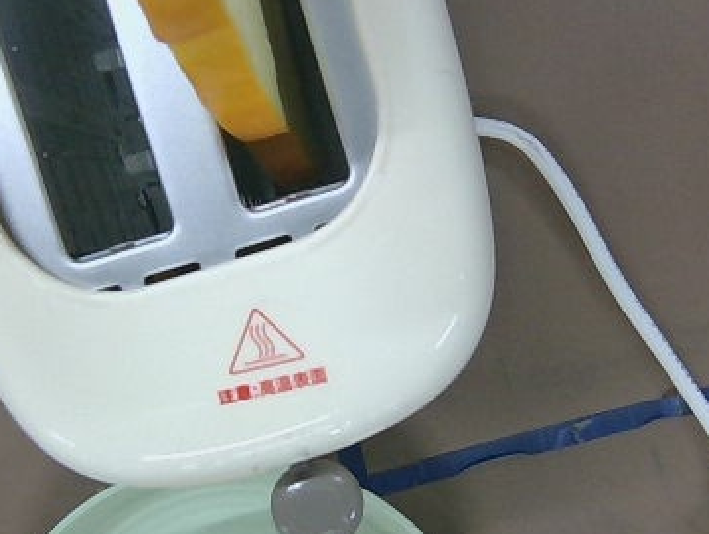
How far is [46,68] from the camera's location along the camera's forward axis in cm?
23.2

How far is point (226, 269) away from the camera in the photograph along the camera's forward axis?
0.205 m

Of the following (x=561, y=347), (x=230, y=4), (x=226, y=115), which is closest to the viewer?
(x=230, y=4)

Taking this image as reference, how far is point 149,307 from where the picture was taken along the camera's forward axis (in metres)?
0.206

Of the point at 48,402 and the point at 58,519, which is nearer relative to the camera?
the point at 48,402

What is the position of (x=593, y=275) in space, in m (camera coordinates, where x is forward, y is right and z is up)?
(0.359, 0.093, -0.004)

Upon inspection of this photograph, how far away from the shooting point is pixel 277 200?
0.713 feet

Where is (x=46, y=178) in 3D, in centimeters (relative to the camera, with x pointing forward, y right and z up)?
(21.4, -7.1, 2.0)

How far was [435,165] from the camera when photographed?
205mm

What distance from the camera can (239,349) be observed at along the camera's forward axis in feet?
0.673

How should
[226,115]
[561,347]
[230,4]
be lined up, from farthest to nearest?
[561,347] → [226,115] → [230,4]

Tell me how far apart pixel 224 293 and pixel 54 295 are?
38 mm

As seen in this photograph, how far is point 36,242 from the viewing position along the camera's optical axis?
211mm

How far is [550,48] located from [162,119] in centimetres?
19.7

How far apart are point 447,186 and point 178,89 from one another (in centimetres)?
6.3

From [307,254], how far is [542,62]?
190mm

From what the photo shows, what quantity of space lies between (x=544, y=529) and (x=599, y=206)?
0.130 metres

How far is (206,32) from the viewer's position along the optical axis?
0.167 metres

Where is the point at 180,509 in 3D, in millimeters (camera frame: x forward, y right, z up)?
(357, -69, -96)

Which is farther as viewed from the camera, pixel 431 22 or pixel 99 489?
pixel 99 489

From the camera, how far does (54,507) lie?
369 millimetres

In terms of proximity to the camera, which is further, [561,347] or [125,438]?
[561,347]
